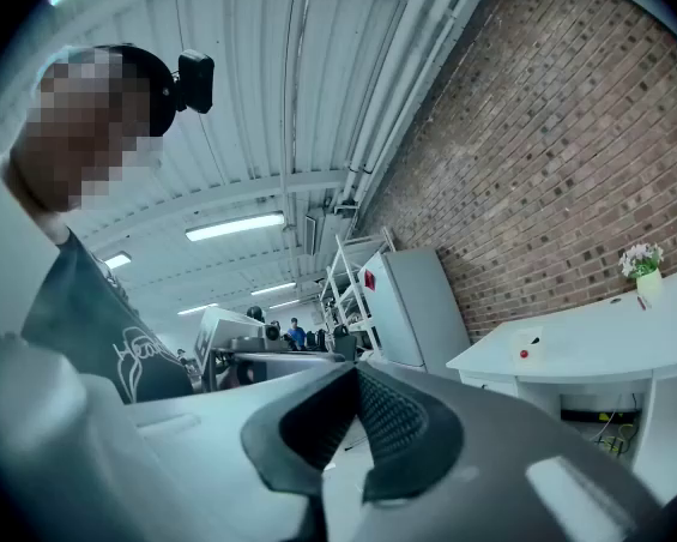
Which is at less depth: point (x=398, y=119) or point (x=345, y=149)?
point (x=398, y=119)

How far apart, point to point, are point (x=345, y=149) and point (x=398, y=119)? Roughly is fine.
0.8 m

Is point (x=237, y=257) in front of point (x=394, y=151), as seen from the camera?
no

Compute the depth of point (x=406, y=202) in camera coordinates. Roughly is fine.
1.7 m

